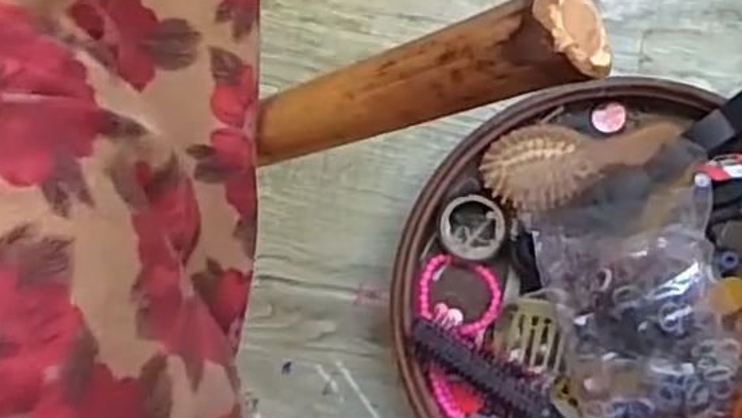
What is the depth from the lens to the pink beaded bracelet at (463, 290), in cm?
59.0
